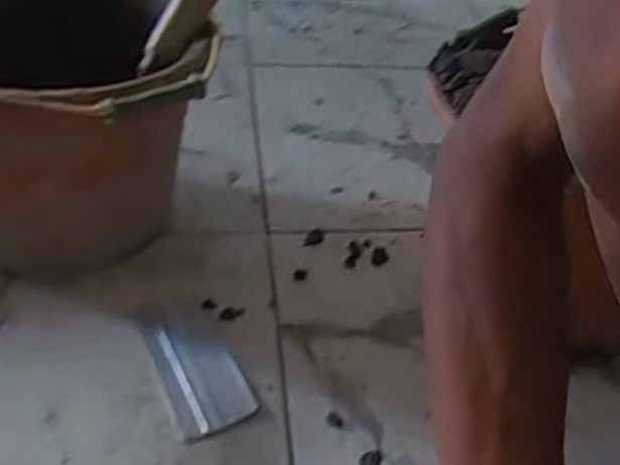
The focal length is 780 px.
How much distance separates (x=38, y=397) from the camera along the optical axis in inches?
22.26

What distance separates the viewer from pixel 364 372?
60.3 centimetres

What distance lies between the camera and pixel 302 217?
0.767 meters

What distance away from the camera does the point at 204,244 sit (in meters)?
0.719

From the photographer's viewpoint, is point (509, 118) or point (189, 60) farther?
point (189, 60)

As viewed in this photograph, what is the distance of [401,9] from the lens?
4.272 ft

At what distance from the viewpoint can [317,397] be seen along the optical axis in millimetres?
575

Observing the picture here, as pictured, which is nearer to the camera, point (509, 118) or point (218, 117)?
point (509, 118)

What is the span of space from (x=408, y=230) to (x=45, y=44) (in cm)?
38.3

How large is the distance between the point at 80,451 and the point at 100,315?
0.436 ft

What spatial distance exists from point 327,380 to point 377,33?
743 millimetres

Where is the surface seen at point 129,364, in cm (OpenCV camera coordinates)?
(-13.3, 9.8, 59.6)

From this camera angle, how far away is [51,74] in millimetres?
767

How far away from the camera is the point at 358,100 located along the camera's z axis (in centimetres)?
100.0

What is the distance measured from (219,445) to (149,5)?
42.3 cm

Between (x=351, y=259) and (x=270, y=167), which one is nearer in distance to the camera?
(x=351, y=259)

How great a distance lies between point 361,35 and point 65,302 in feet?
2.285

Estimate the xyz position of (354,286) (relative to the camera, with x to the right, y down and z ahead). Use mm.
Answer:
(40, 48, 688)

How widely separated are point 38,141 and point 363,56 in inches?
25.40

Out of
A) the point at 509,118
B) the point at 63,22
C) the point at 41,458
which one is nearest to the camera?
the point at 509,118

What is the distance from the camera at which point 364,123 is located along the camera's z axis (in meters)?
0.949

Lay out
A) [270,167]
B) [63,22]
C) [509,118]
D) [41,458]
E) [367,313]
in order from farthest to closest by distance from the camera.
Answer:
1. [270,167]
2. [63,22]
3. [367,313]
4. [41,458]
5. [509,118]

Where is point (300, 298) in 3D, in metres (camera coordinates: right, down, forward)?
(-0.007, 0.056, 0.670)
